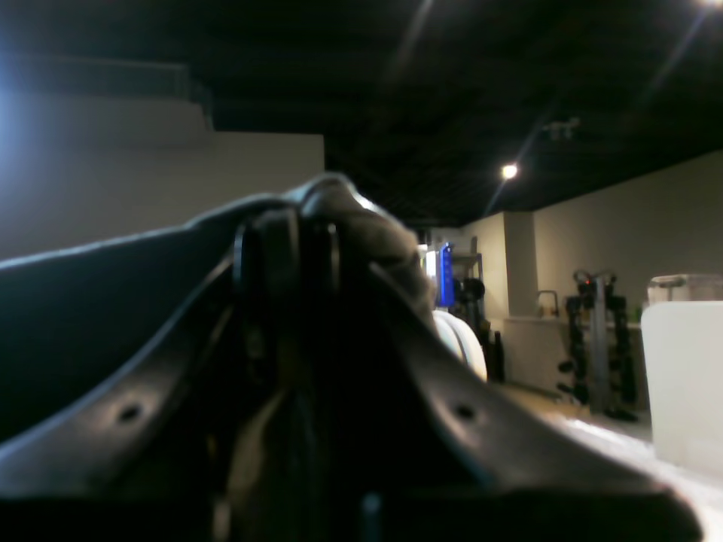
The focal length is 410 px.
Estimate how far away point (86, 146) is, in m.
3.554
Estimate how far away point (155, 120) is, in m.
3.552
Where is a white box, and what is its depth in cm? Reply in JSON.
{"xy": [711, 384], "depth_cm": 108.6}
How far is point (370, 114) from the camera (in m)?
3.974
